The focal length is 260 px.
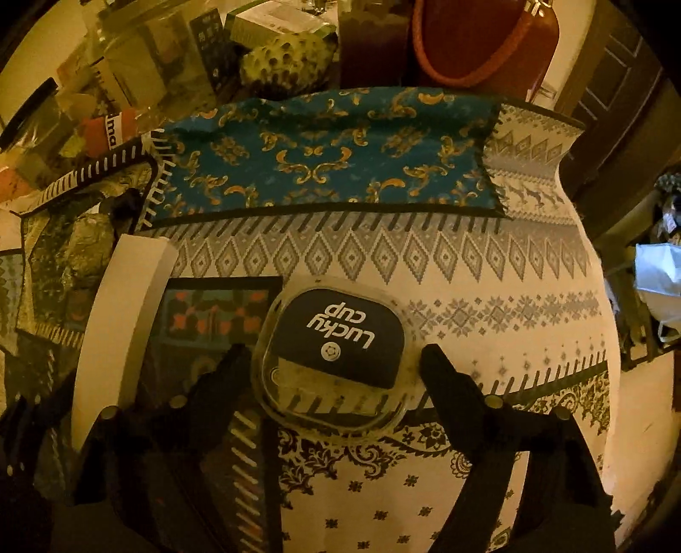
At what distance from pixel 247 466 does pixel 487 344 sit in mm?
134

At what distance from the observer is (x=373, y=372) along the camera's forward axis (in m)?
0.112

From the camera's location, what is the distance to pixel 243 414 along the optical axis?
0.356 ft

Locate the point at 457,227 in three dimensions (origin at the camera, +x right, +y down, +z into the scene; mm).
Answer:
(74, -32, 140)

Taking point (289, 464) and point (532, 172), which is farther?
point (532, 172)

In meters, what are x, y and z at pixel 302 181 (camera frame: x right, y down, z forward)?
(-0.019, -0.063, 0.156)

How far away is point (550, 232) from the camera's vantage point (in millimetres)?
137

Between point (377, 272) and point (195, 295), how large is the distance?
9.9 cm

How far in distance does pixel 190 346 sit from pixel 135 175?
170 millimetres

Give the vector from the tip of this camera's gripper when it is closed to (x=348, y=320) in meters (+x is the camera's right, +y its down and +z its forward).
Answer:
(0.006, -0.019, -0.009)

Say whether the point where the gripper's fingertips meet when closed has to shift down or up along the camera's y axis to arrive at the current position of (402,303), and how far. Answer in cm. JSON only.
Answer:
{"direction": "up", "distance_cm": 2.6}

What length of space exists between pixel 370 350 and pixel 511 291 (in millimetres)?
89

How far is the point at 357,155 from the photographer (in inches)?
6.42

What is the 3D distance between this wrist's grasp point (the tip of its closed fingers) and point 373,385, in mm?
27

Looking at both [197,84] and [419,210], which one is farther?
[197,84]

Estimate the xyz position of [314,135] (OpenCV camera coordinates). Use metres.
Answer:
(-0.013, -0.106, 0.168)

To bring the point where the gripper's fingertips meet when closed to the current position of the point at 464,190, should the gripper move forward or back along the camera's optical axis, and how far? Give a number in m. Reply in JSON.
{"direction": "forward", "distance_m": 0.021}

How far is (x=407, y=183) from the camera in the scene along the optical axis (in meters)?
0.152

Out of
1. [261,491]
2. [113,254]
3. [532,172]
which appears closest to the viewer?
[261,491]

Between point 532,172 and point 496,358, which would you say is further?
point 532,172

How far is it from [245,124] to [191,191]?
64 millimetres

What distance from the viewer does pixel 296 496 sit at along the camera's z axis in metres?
0.092

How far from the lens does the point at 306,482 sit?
0.095 meters

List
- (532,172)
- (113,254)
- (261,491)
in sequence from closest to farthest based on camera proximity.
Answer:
(261,491)
(113,254)
(532,172)

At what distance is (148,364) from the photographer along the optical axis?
11.8 centimetres

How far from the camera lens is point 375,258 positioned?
0.134 m

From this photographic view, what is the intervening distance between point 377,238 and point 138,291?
136mm
